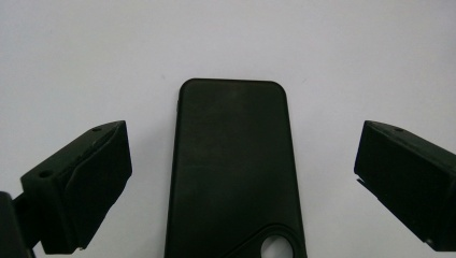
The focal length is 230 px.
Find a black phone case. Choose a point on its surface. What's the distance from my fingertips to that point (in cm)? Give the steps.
Where the fingertips would meet: at (248, 133), depth ~ 11.2 cm
Black phone case: at (234, 196), depth ~ 13.8 cm
Forward = object depth - fingertip depth = 13.8 - 11.2 = 2.6 cm
Right of the fingertips ~ -0.6 cm
Down from the fingertips ~ 3.8 cm
Straight-line distance = sqrt(forward**2 + right**2 + down**2) = sqrt(2.6**2 + (-0.6)**2 + 3.8**2) = 4.6 cm
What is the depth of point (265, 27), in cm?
21.1
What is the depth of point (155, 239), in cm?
13.5
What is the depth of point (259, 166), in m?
0.147
